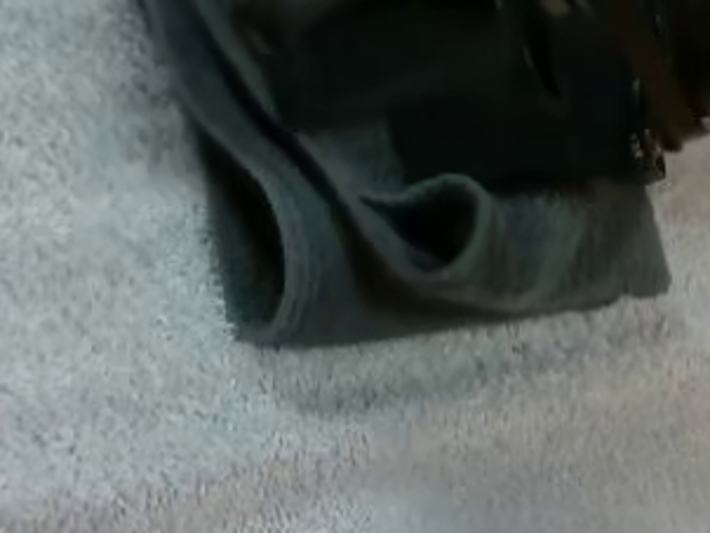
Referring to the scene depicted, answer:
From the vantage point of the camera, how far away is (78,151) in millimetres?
336

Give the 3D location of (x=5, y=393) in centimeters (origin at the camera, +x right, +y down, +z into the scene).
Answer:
(-7.4, 2.7, 31.1)

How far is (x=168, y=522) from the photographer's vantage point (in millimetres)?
324

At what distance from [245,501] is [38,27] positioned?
0.390 ft

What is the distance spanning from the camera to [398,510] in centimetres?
36.1

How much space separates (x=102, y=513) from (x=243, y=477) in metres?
0.036

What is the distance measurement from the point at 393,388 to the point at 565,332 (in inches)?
2.65

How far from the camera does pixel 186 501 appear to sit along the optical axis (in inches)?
12.92

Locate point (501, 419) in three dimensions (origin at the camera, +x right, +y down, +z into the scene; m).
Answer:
(0.040, 0.042, 0.390)

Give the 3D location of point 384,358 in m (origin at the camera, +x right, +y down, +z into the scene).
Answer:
(0.008, 0.024, 0.371)

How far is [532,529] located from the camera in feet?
1.268

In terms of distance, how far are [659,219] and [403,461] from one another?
0.135 meters

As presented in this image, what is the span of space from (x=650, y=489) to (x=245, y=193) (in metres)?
0.152

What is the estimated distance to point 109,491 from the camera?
31.8 centimetres

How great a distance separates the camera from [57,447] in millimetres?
314

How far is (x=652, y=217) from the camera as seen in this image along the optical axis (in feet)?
1.404

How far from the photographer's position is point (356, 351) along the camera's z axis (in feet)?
1.203

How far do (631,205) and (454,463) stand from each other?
95 millimetres
